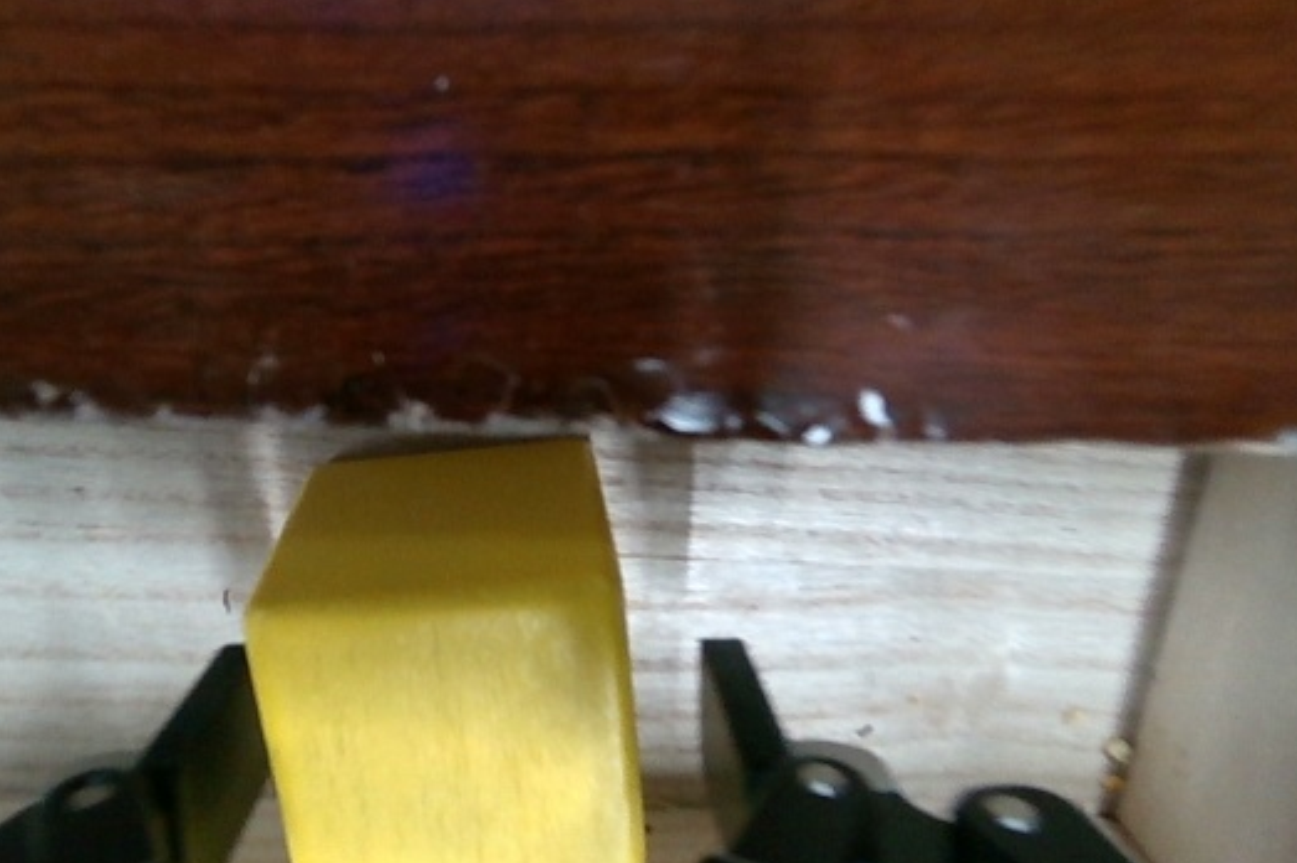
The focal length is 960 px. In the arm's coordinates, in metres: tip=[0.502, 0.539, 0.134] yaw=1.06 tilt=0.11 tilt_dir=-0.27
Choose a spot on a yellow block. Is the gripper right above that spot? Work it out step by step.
Yellow block: pixel (450, 663)
Where the gripper would land: (483, 675)
Gap right in the image ≈ -0.002 m
Gap up in the image ≈ 0.029 m
Image right, in the arm's axes = (cos(yaw), sin(yaw)) = (cos(1.06), sin(1.06)) = (0.489, 0.872)
Image up, in the arm's axes = (-sin(yaw), cos(yaw)) = (-0.872, 0.489)
Move = gap right × image right + gap up × image up = -0.002 × (0.489, 0.872) + 0.029 × (-0.872, 0.489) = (-0.026, 0.012) m
New position = tip + move = (0.502, 0.539) + (-0.026, 0.012) = (0.476, 0.551) m
Length of the move = √((-0.026)² + 0.012²) = 0.029 m
Lined up (within 0.02 m)? 0.029 ≥ 0.02, so no
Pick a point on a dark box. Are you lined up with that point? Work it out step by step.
Dark box: pixel (544, 75)
Where the gripper would land: (483, 675)
Gap right in the image ≈ 0.009 m
Gap up in the image ≈ 0.096 m
Image right, in the arm's axes = (cos(yaw), sin(yaw)) = (cos(1.06), sin(1.06)) = (0.489, 0.872)
Image up, in the arm's axes = (-sin(yaw), cos(yaw)) = (-0.872, 0.489)
Move = gap right × image right + gap up × image up = 0.009 × (0.489, 0.872) + 0.096 × (-0.872, 0.489) = (-0.079, 0.055) m
New position = tip + move = (0.502, 0.539) + (-0.079, 0.055) = (0.423, 0.594) m
Length of the move = √((-0.079)² + 0.055²) = 0.096 m
Lined up (within 0.02 m)? 0.096 ≥ 0.02, so no
